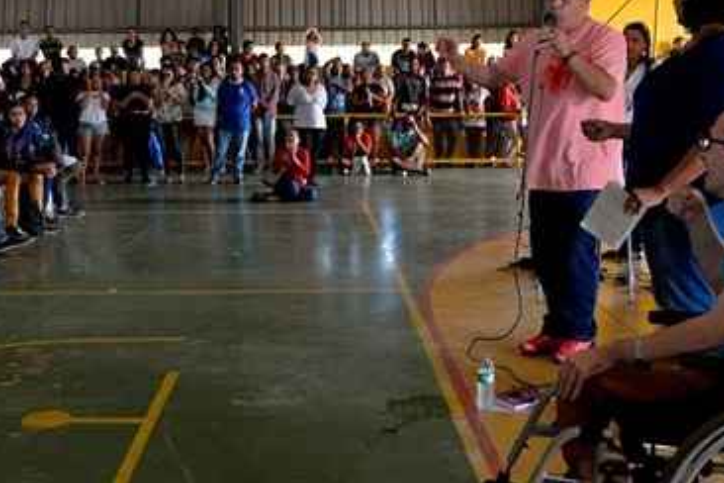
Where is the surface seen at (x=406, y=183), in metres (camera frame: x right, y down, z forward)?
(0.59, -0.79, 13.84)

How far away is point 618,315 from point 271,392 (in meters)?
2.44

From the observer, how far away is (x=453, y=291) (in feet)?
21.3

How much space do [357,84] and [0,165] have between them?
769cm

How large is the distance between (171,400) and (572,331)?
1904 millimetres

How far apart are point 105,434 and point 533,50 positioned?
2.43 meters

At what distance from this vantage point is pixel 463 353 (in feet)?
16.3

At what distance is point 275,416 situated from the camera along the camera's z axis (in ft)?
13.2

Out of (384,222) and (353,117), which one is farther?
(353,117)

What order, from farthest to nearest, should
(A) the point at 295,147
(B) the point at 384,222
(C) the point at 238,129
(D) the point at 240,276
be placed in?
(C) the point at 238,129
(A) the point at 295,147
(B) the point at 384,222
(D) the point at 240,276

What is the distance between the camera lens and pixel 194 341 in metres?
5.21

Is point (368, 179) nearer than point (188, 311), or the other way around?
point (188, 311)

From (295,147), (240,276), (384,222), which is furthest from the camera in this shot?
(295,147)

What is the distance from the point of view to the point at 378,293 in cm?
640

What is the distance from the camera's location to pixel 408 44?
1694 centimetres

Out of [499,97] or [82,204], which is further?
[499,97]

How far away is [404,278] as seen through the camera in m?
6.94

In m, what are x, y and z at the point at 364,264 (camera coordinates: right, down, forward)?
(0.02, 0.17, 7.46)

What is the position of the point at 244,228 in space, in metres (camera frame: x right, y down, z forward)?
(-1.10, -0.12, 9.33)

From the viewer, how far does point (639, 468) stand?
254cm

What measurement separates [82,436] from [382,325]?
7.03 ft

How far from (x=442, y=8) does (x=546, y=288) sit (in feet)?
51.6

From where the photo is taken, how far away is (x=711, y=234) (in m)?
3.03
